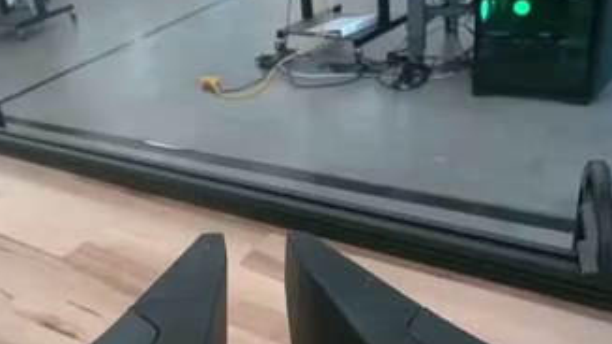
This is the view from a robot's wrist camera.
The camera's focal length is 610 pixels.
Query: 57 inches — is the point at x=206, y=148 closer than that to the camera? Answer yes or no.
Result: No.
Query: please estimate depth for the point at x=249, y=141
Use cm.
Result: 250.4 centimetres.
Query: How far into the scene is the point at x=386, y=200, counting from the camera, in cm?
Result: 204.8 centimetres.
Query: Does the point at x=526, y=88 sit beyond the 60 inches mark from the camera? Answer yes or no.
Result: Yes.
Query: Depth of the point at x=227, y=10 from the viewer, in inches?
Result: 166.3 inches.
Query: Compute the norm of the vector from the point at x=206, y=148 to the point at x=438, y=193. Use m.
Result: 0.921 metres.
